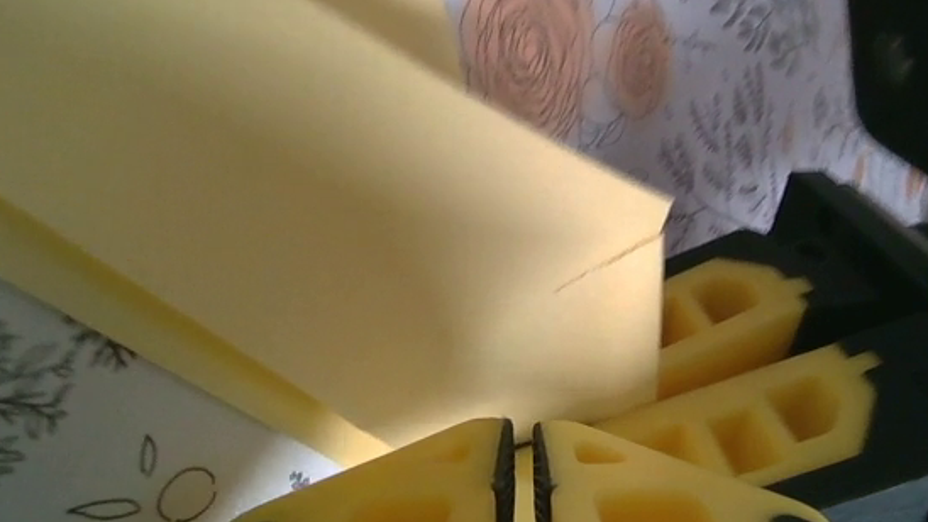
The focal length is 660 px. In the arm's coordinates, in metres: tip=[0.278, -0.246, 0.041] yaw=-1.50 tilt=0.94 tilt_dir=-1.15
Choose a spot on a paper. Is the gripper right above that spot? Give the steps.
Paper: pixel (425, 265)
Going straight down, the gripper lands at: (441, 416)
Gap right in the image ≈ -0.004 m
Gap up in the image ≈ 0.025 m
Image right, in the arm's axes = (cos(yaw), sin(yaw)) = (cos(-1.50), sin(-1.50)) = (0.071, -0.997)
Image up, in the arm's axes = (-sin(yaw), cos(yaw)) = (0.997, 0.071)
Move = gap right × image right + gap up × image up = -0.004 × (0.071, -0.997) + 0.025 × (0.997, 0.071) = (0.025, 0.006) m
Goal = tip + move = (0.278, -0.246) + (0.025, 0.006) = (0.303, -0.240) m
Distance to move = √(0.025² + 0.006²) = 0.026 m
Lined up (within 0.02 m)? 0.026 ≥ 0.02, so no
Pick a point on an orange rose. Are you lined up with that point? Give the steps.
Orange rose: pixel (639, 58)
Going straight down, the gripper lands at: (441, 416)
Gap right in the image ≈ 0.076 m
Gap up in the image ≈ 0.058 m
Image right, in the arm's axes = (cos(yaw), sin(yaw)) = (cos(-1.50), sin(-1.50)) = (0.071, -0.997)
Image up, in the arm's axes = (-sin(yaw), cos(yaw)) = (0.997, 0.071)
Move = gap right × image right + gap up × image up = 0.076 × (0.071, -0.997) + 0.058 × (0.997, 0.071) = (0.063, -0.072) m
Goal = tip + move = (0.278, -0.246) + (0.063, -0.072) = (0.341, -0.318) m
Distance to move = √(0.063² + (-0.072)²) = 0.096 m
Lined up (within 0.02 m)? 0.096 ≥ 0.02, so no
